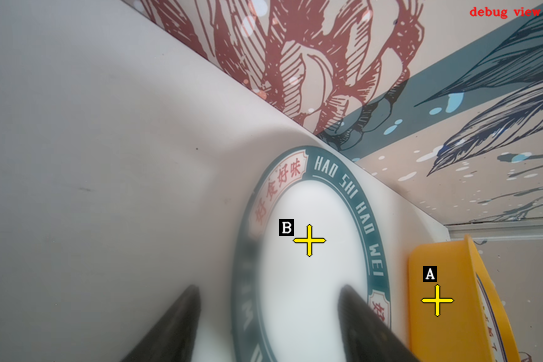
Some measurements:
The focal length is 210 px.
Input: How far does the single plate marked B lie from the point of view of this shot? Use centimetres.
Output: Roughly 15.5 cm from the viewpoint.
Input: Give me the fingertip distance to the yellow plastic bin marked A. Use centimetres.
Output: Roughly 25.7 cm.
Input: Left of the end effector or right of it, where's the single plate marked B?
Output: The single plate marked B? right.
